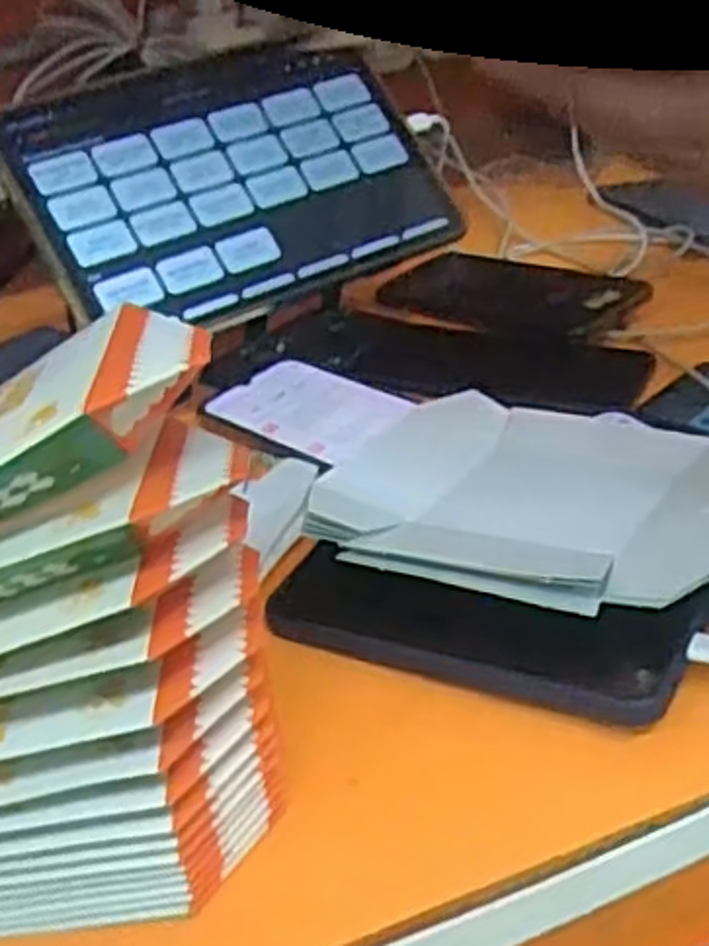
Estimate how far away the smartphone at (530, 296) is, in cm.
70.2
